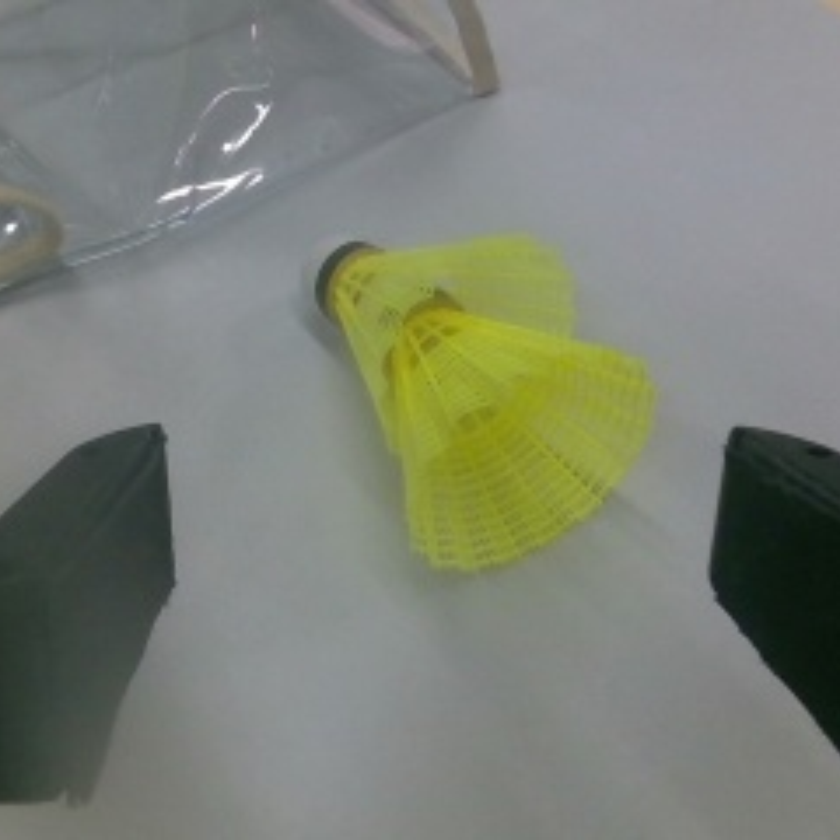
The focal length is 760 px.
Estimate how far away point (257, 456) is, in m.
0.220
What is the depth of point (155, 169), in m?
0.298
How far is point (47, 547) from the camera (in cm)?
7.1
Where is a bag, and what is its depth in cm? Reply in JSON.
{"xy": [26, 131], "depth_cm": 32.2}
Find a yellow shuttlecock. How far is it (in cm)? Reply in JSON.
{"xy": [512, 404], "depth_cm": 20.5}
